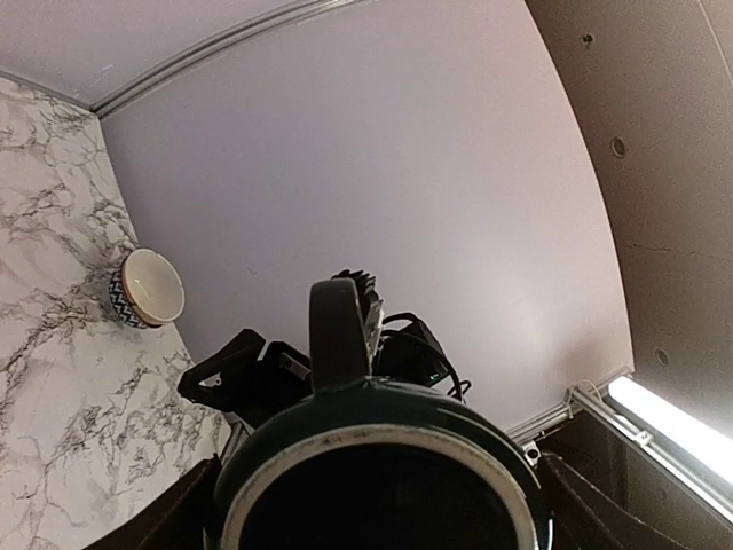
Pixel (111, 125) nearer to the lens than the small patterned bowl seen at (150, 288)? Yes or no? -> No
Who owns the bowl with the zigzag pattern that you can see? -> I can't tell from the photo.
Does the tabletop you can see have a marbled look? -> Yes, it does.
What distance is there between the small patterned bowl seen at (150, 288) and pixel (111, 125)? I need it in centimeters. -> 39.6
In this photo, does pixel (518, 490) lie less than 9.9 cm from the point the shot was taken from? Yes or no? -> Yes
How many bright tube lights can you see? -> Just one.
